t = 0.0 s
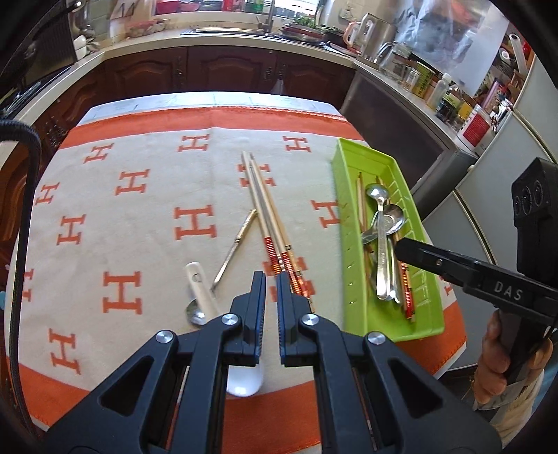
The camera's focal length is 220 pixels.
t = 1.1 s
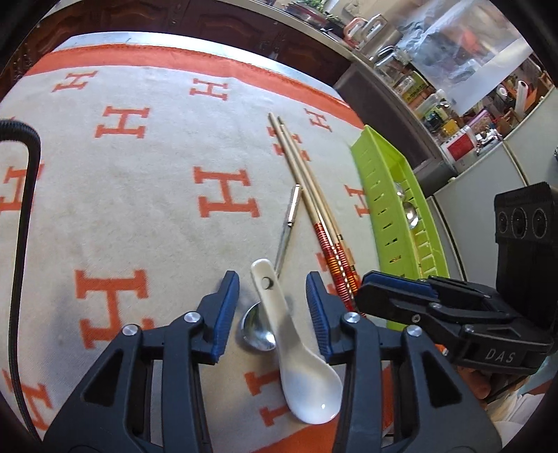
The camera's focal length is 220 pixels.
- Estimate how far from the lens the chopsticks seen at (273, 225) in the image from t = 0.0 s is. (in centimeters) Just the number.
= 24.4
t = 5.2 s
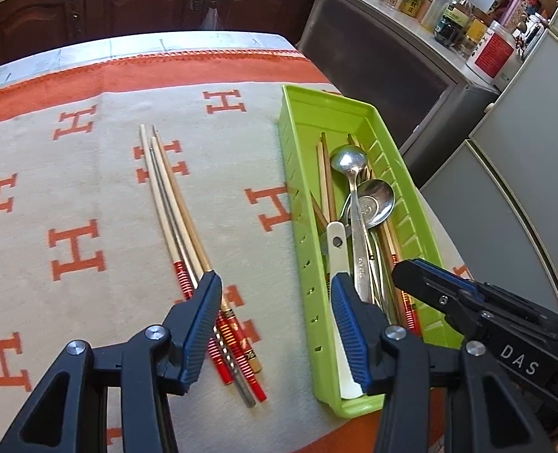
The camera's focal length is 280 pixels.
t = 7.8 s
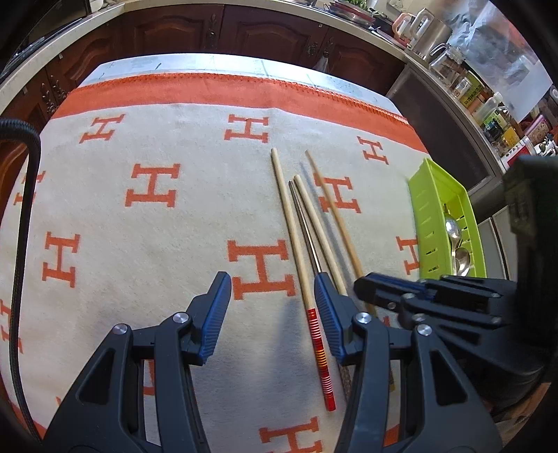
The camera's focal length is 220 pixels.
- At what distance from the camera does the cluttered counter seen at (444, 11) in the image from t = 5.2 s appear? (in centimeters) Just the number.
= 53.6
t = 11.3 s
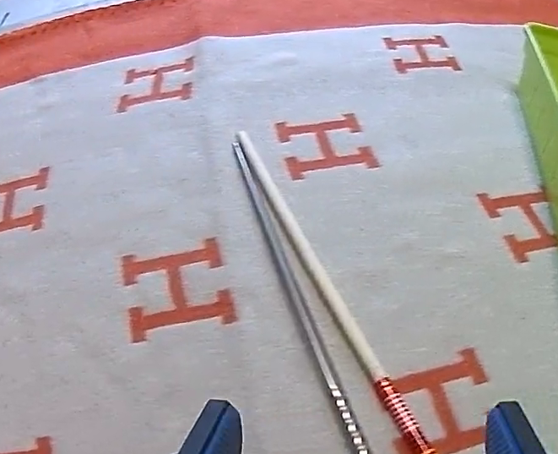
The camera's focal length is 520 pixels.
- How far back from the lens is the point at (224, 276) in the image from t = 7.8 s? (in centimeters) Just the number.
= 11.6
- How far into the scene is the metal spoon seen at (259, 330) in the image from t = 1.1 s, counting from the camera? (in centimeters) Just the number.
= 11.9
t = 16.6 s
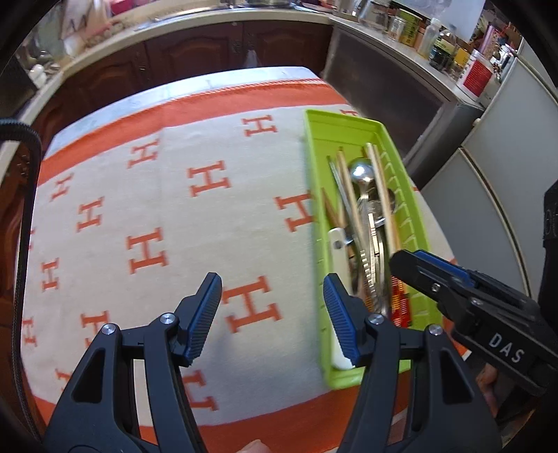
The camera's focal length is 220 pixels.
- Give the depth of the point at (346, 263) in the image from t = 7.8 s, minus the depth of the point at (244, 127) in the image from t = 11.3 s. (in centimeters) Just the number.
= -10.7
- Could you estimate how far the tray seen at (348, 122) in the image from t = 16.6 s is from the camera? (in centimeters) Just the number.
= 26.2
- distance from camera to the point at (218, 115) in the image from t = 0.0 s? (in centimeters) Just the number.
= 36.8
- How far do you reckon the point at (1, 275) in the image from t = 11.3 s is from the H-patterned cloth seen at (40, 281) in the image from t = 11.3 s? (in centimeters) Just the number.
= 2.5
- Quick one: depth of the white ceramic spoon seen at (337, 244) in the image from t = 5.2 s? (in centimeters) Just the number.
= 19.1
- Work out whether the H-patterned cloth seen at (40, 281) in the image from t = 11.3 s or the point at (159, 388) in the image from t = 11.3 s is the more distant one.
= H-patterned cloth seen at (40, 281) in the image from t = 11.3 s
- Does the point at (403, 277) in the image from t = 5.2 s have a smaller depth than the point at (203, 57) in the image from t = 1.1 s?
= yes
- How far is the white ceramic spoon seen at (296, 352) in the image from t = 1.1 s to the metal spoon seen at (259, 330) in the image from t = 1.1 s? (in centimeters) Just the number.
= 2.7
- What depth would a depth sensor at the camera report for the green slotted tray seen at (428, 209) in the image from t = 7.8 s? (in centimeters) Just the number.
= 20.5
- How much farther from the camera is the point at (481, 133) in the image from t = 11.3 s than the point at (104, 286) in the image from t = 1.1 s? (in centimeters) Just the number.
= 19.2
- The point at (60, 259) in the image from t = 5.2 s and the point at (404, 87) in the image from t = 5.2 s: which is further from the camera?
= point at (404, 87) in the image from t = 5.2 s
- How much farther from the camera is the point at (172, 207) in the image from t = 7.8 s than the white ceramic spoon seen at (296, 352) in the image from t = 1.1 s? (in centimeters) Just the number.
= 5.0
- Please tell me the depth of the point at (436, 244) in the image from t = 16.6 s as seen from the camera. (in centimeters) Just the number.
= 22.5
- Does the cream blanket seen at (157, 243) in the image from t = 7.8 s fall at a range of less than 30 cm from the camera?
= yes
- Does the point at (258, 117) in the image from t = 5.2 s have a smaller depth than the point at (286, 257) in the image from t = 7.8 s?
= no
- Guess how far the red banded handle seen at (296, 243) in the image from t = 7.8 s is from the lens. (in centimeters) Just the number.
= 16.9
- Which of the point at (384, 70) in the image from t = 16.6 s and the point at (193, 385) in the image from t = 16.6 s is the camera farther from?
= point at (384, 70) in the image from t = 16.6 s
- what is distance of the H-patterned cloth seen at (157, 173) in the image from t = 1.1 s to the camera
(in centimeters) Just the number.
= 13.5
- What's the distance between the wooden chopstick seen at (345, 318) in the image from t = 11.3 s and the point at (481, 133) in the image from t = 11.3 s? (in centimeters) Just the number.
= 14.7
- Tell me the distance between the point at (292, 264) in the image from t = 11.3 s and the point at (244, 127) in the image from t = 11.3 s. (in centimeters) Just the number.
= 9.4
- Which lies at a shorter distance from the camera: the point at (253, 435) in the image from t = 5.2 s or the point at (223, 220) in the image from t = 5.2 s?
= point at (253, 435) in the image from t = 5.2 s
